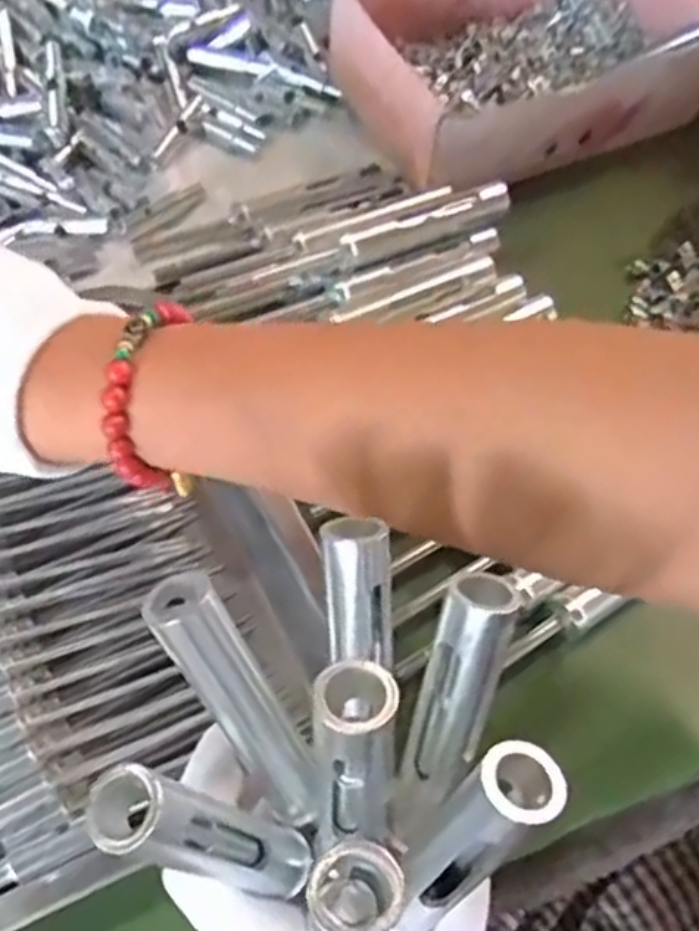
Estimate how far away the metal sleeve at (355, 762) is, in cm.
22.0
